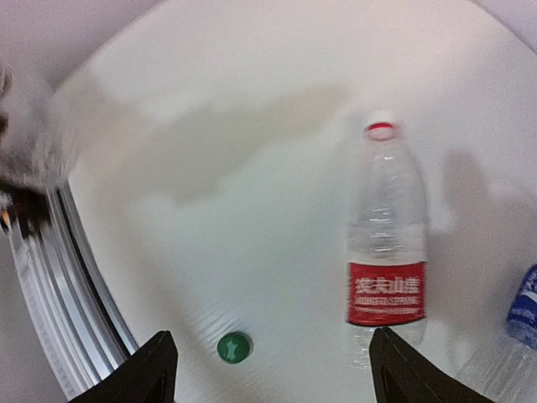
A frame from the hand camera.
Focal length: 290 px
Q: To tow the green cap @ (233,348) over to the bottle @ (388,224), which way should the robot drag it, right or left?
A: right
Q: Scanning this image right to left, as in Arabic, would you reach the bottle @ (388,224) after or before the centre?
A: before
